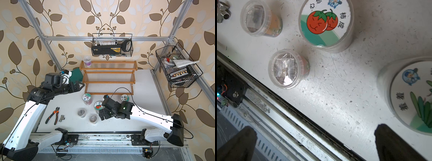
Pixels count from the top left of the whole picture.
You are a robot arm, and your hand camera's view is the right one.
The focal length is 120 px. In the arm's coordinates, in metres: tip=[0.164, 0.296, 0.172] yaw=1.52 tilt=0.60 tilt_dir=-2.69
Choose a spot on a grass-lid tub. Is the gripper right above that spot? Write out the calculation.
Grass-lid tub: at (431, 96)
Going straight down, the gripper lands at: (338, 94)
Offset right in the picture ≈ 0.112 m
Offset up in the picture ≈ 0.019 m
Picture right, in the arm's axes = (cos(yaw), sin(yaw)) = (cos(1.52), sin(1.52)) = (0.051, 0.999)
Picture up, in the arm's axes = (-sin(yaw), cos(yaw)) = (-0.999, 0.051)
Move = offset right * picture right + offset up * picture up = 0.112 * (0.051, 0.999) + 0.019 * (-0.999, 0.051) = (-0.013, 0.113) m
Target = tip + move = (0.164, 0.296) + (-0.013, 0.113) = (0.151, 0.409) m
Length of the move = sqrt((-0.013)^2 + 0.113^2) = 0.114 m
Lined up (within 0.02 m)? 0.114 >= 0.02, so no
